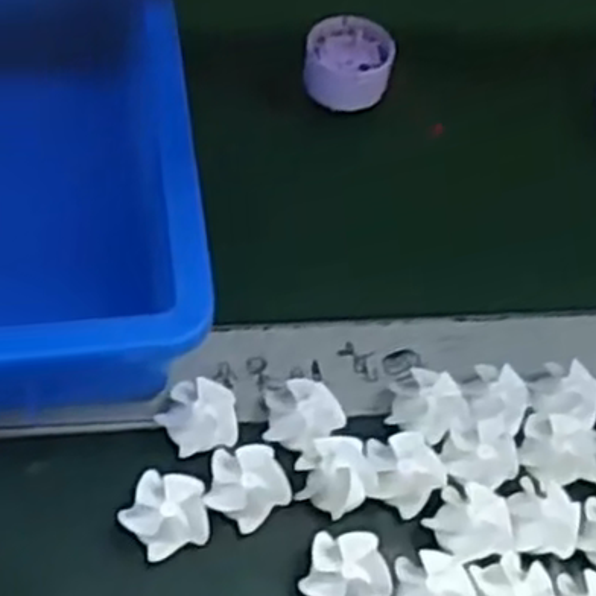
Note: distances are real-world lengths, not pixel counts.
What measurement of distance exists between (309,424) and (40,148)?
0.43 meters

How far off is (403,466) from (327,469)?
0.03m

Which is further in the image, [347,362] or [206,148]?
[206,148]

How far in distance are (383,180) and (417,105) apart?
8.3 centimetres

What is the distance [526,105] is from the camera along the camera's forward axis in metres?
0.98

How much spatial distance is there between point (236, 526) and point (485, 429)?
0.11 m

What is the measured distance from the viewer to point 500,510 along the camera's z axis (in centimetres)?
41.5

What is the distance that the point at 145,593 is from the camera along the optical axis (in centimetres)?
39.5

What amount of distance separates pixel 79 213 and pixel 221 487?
0.42m

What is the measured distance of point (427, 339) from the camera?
0.48m

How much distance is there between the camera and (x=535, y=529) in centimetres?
41.3

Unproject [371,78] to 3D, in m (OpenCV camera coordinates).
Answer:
(0.040, -0.119, 0.550)

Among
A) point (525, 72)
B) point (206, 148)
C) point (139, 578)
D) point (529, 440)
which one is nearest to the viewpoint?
point (139, 578)

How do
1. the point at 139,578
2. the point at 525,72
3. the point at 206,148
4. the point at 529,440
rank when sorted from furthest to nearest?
the point at 206,148
the point at 525,72
the point at 529,440
the point at 139,578

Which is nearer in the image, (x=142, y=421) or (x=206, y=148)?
(x=142, y=421)

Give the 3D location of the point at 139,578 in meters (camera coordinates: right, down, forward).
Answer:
(-0.063, 0.111, 0.397)

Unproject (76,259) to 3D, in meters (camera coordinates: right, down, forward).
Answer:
(-0.169, -0.030, 0.764)

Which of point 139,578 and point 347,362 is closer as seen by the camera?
point 139,578

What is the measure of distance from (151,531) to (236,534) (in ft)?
0.12

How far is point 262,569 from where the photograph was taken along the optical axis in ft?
1.33

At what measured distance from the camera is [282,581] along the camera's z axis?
1.330 feet

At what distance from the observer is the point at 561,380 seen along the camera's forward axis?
0.45m

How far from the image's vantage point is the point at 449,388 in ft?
1.45
